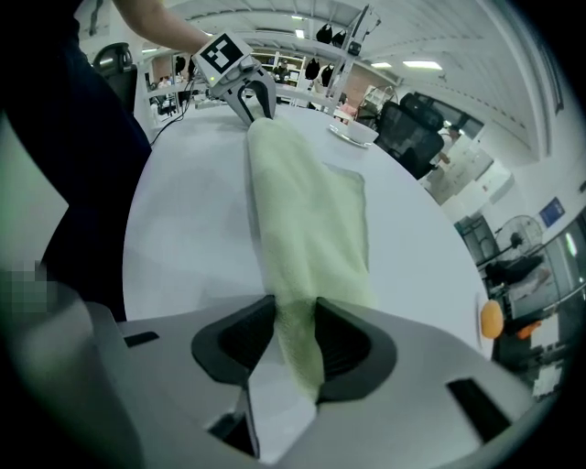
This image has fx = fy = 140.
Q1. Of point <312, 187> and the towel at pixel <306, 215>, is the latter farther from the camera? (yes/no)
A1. No.

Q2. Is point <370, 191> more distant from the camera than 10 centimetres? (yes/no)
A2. Yes.

